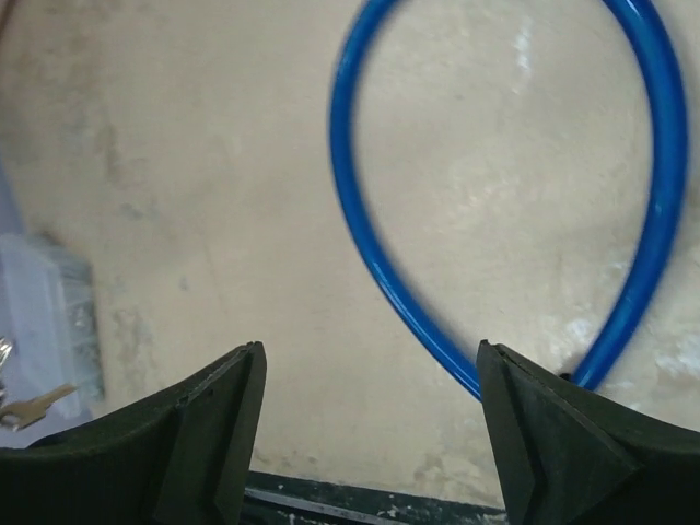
Measured from the camera, pixel 595,388 is 20.5 centimeters away.
Going straight from pixel 375,187 to pixel 595,388 covers 15.2 centimeters.
In this image, the depth of pixel 486,304 is roughly 24.2 centimeters.
Looking at pixel 50,63 and pixel 593,445, the one further back is pixel 50,63.
Relative to the camera, pixel 375,187 sits at a depth of 27.1 centimeters.
From the viewpoint of this photo, pixel 284,247 is 33.1 centimeters away.
